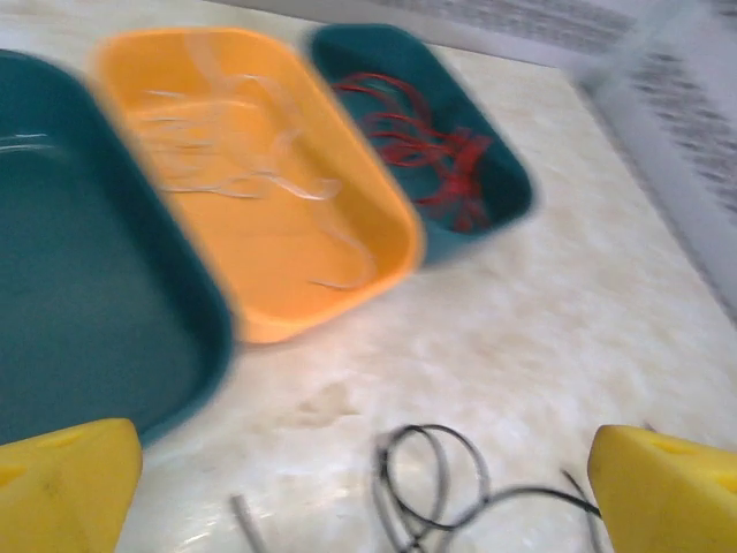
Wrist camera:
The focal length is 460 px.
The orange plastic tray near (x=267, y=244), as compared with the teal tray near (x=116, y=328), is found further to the right in the image.
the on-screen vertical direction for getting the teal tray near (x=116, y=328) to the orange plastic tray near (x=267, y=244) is up
